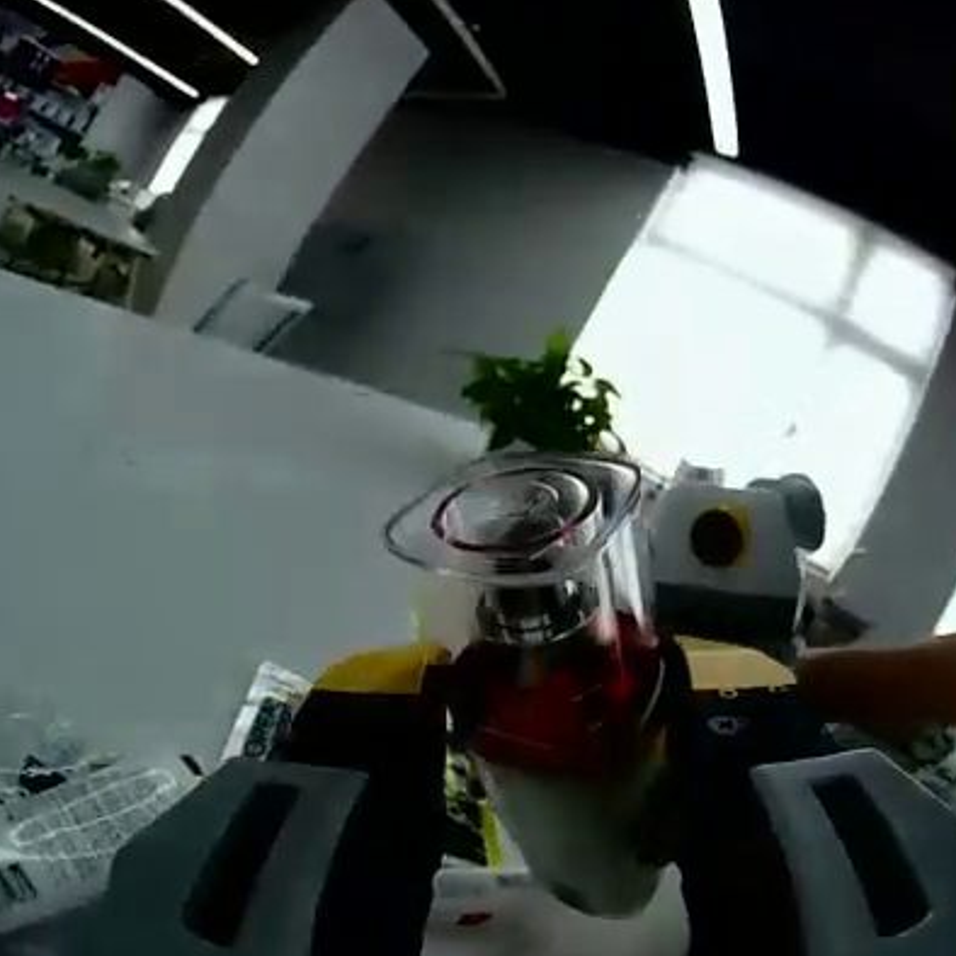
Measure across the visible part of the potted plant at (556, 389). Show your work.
Actual size ~ 35.5 cm
Opposite edges: (462, 389), (615, 389)
Size in the image = 615 - 462 = 153 px
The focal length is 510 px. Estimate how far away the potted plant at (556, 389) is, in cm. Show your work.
Distance from the camera = focal length * actual size / size in the image = 510 * 35.5 / 153 = 118.3 cm
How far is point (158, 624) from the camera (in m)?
0.240
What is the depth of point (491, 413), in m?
1.080
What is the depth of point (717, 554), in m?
0.200
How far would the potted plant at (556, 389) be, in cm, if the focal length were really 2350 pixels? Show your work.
Distance from the camera = focal length * actual size / size in the image = 2350 * 35.5 / 153 = 545.3 cm
